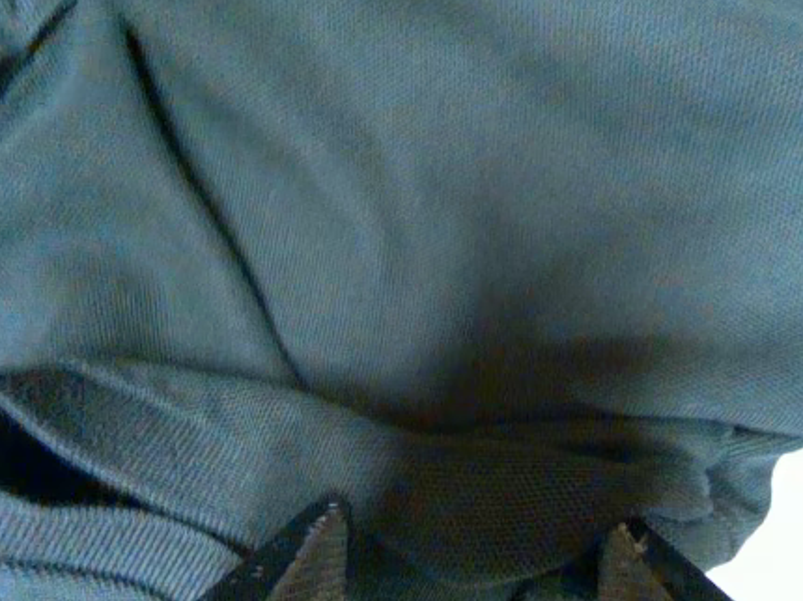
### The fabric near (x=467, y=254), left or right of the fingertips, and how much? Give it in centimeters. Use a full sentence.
The lateral shift required before the jaws line up with the fabric is 0.1 cm to the left.

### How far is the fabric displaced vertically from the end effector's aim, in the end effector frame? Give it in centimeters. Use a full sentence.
For the arm to point straight at the fabric, its up/down shift in the gripper's own frame is 3.4 cm up.

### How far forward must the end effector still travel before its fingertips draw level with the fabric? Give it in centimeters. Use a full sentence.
Along where the gripper points, the separation between its tips and the fabric is 3.6 cm.

